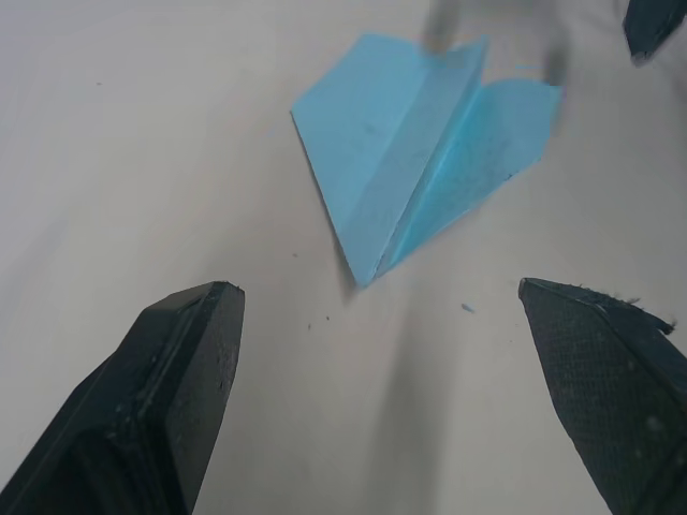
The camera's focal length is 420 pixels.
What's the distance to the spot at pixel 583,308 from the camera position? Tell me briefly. The distance between the lens and the spot at pixel 583,308 is 2.9in.
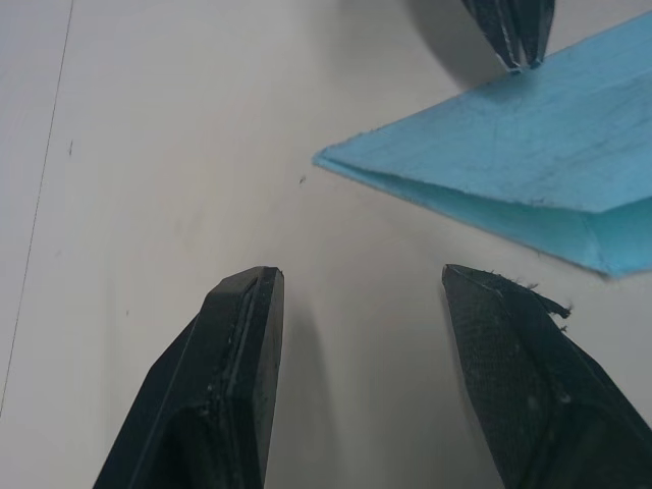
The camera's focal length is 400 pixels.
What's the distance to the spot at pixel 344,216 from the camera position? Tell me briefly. The distance between the lens and the spot at pixel 344,216 is 5.2in.
